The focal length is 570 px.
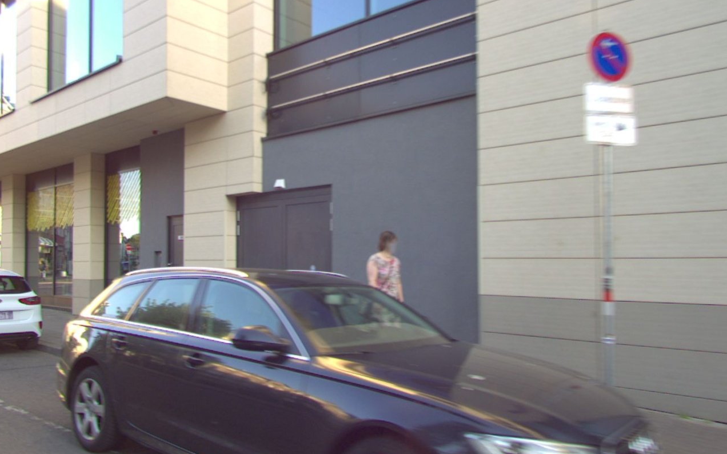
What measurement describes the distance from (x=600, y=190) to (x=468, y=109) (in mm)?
1962

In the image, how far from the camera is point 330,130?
8714 mm

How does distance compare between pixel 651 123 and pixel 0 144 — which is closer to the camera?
pixel 651 123

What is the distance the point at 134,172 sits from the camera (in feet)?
41.7

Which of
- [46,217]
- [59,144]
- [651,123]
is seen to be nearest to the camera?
[651,123]

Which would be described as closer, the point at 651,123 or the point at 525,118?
the point at 651,123

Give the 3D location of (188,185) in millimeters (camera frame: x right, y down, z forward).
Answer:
(-3287, -747, 10506)

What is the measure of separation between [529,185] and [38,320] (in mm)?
8187

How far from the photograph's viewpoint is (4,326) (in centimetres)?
880

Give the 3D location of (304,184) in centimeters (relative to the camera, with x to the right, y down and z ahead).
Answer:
(-95, -65, 898)

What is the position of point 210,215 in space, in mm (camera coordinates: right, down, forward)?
(-2763, -206, 10048)

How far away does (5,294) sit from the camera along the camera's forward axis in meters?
8.97

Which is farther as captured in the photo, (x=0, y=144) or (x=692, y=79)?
(x=0, y=144)

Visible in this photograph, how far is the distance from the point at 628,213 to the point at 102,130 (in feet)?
31.2

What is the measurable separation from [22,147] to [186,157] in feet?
15.5

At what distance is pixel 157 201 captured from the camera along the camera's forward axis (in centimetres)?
1149

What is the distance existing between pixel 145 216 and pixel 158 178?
0.88 m

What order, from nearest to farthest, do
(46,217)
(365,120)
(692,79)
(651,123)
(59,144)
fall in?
(651,123)
(692,79)
(365,120)
(59,144)
(46,217)

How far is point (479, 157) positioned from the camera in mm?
7157

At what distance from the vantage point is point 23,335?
9.32 meters

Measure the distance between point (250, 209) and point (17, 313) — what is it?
4.19 metres

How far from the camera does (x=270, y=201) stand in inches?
374

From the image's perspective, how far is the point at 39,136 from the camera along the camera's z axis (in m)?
11.9
